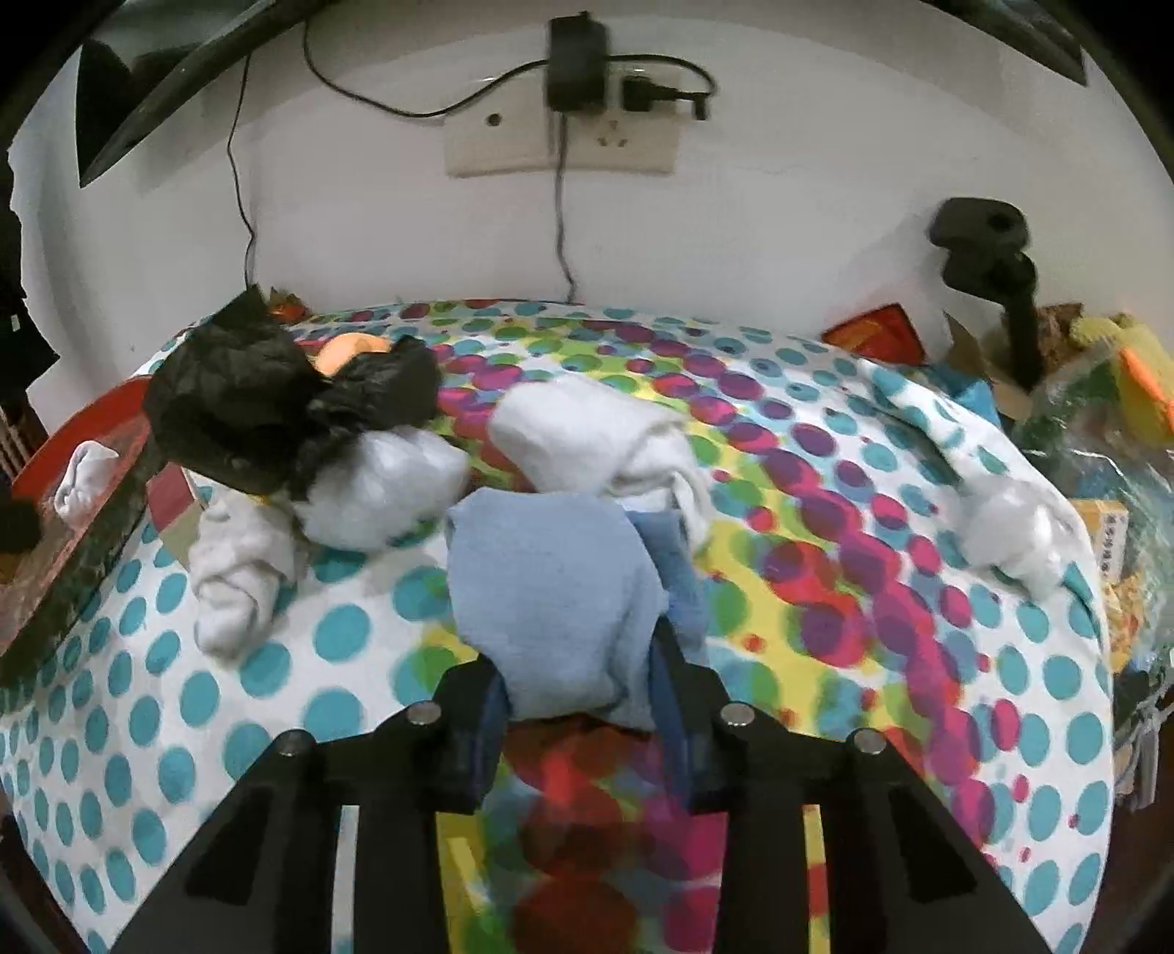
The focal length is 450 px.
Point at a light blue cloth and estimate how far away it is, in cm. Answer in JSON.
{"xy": [556, 591], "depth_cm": 10.4}
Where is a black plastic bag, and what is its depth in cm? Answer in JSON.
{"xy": [238, 405], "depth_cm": 10.4}
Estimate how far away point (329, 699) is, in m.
0.126
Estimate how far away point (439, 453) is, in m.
0.173
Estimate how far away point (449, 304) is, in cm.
34.5
